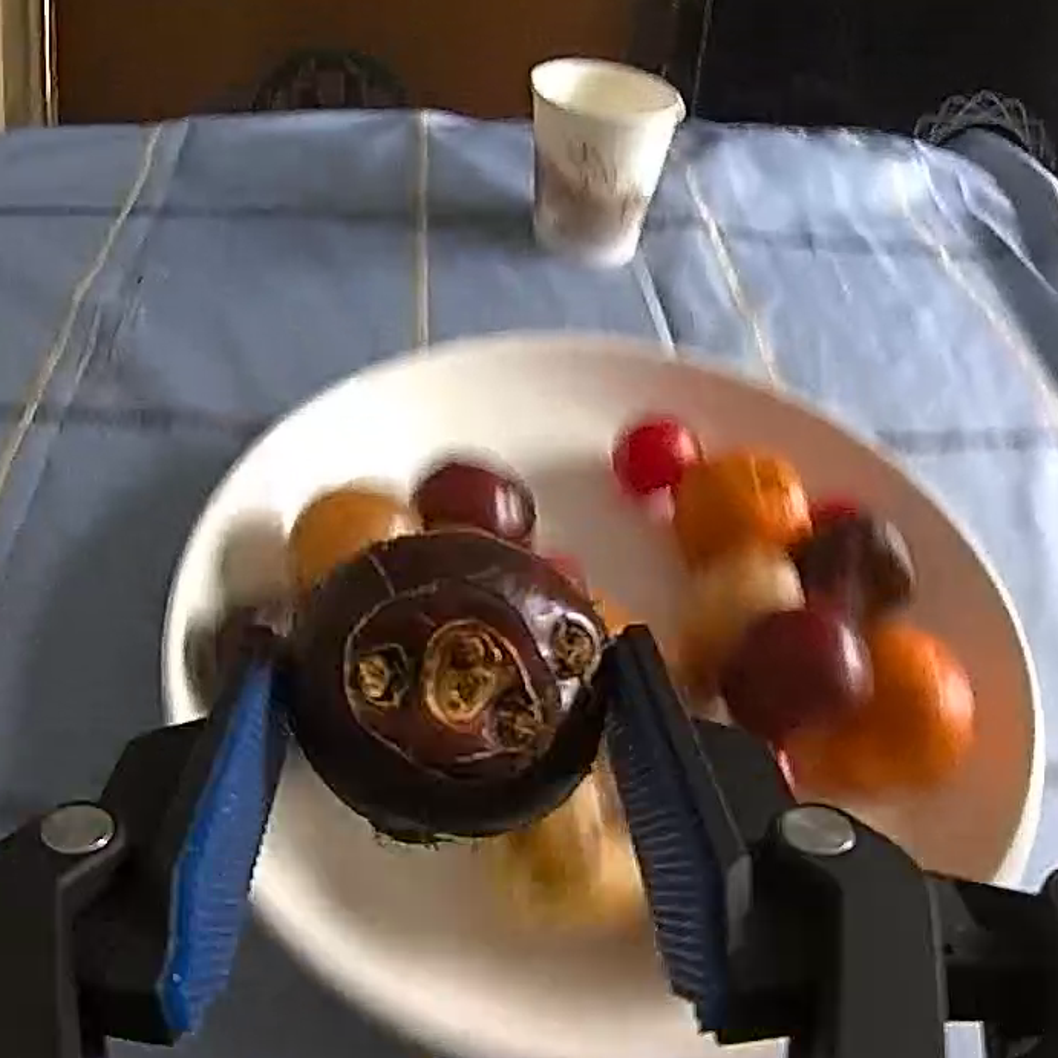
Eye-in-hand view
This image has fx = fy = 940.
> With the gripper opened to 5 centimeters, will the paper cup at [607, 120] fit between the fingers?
No
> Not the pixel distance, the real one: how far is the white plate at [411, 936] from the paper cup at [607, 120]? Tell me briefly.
I'd say 33.7 centimeters.
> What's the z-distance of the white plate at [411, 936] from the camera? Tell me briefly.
I'd say 20.1 centimeters.
